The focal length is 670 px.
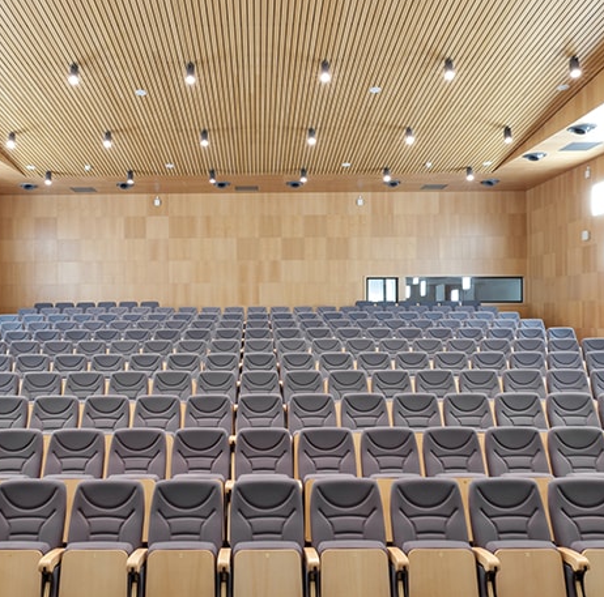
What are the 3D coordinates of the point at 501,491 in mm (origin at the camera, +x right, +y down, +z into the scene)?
(1172, 1140, 4010)

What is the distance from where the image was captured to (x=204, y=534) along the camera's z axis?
12.5ft

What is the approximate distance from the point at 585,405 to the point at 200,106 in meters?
7.36

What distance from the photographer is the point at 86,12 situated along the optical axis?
307 inches

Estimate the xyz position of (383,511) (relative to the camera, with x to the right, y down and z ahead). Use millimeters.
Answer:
(495, 1296, 4102)

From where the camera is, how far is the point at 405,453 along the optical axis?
16.1 feet

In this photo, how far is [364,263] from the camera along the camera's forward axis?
1617 centimetres

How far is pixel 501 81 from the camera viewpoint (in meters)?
10.0

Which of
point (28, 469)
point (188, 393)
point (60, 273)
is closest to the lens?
point (28, 469)

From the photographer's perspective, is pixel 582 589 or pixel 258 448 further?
pixel 258 448

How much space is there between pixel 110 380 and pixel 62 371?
920 mm

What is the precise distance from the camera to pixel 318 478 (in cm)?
429

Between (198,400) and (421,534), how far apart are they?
8.41 ft

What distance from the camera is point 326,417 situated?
5.93 m

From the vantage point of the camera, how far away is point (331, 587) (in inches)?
139

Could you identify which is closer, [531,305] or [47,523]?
[47,523]

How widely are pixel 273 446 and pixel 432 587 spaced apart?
1.69m

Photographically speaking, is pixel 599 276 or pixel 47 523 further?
pixel 599 276

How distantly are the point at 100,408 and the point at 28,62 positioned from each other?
5.58m

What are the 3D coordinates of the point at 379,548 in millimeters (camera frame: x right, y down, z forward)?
(412, 1330, 3590)

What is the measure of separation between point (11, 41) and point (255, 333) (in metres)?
5.45

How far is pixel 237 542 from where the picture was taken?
381cm

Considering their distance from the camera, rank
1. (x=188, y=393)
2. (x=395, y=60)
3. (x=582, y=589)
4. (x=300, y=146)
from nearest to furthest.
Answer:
1. (x=582, y=589)
2. (x=188, y=393)
3. (x=395, y=60)
4. (x=300, y=146)
